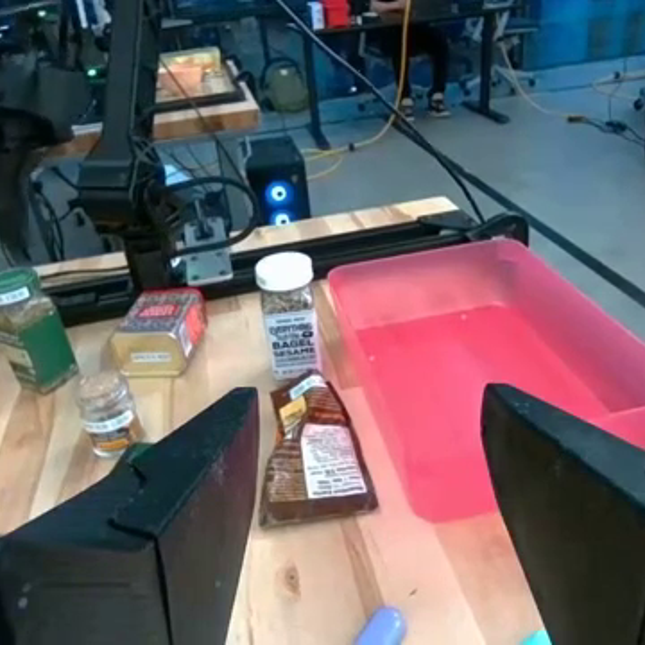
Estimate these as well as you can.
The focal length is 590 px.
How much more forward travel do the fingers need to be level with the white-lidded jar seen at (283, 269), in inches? Around 14.5 in
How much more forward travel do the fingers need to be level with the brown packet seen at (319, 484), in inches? Around 9.8 in
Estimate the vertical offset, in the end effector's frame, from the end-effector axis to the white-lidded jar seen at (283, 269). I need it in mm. Down: 71 mm
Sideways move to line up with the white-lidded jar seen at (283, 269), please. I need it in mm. Left: 49 mm
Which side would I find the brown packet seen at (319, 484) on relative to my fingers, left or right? Left
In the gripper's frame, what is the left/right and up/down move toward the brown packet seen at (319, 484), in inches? Left: 0.7 in / down: 7.6 in
